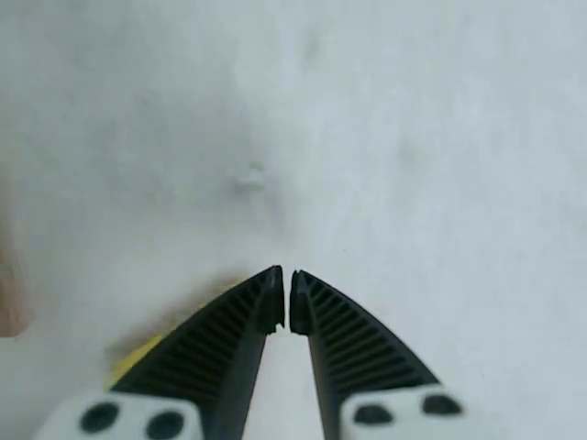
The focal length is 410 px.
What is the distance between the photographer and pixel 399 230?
13.7 centimetres

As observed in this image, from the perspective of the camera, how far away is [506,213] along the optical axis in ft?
0.440

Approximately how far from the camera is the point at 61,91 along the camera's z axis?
0.128 metres

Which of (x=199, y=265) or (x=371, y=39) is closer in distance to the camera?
(x=371, y=39)

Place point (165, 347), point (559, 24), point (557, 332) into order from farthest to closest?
point (557, 332), point (559, 24), point (165, 347)

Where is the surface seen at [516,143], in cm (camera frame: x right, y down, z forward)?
(6.6, -2.4, 12.8)

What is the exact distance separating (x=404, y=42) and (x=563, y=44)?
0.046m

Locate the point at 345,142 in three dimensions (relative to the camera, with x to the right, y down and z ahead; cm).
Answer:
(1.3, -2.4, 12.9)

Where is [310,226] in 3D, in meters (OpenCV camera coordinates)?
(0.002, 0.002, 0.138)

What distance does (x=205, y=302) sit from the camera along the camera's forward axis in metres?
0.148

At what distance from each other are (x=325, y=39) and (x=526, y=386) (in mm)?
141

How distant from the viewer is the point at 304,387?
0.157m

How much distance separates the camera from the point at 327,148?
130mm

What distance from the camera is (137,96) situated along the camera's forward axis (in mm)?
128

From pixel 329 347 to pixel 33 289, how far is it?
0.382 ft

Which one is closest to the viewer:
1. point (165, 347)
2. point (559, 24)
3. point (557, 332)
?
point (165, 347)

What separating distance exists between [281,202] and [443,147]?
54mm

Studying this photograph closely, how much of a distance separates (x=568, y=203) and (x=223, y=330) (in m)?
0.113

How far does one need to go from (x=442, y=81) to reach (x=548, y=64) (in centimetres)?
3.0

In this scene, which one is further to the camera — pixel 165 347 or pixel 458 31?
pixel 458 31

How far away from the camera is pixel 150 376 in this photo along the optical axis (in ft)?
0.280

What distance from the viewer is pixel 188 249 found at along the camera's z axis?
142 mm
